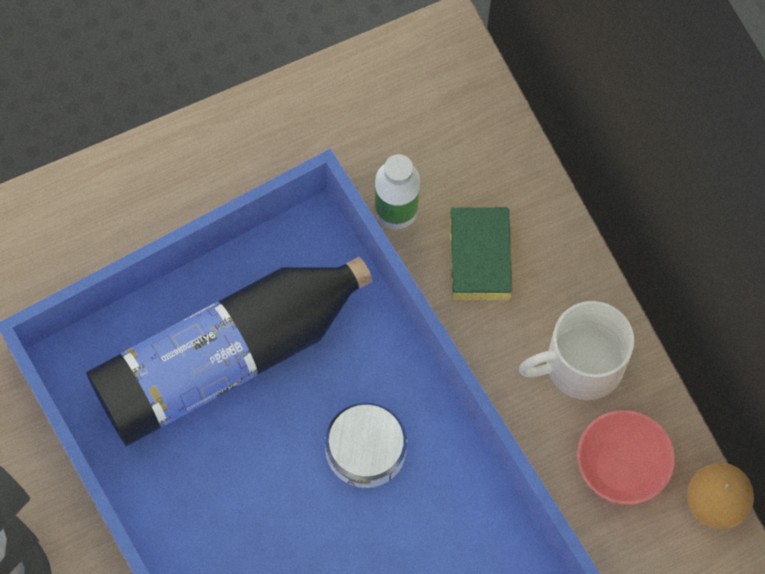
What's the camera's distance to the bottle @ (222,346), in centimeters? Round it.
211 cm
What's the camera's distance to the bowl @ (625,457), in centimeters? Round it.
216 cm
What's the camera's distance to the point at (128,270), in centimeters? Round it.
216 cm
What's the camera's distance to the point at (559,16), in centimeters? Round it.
222 cm
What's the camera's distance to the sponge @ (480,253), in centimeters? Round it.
221 cm
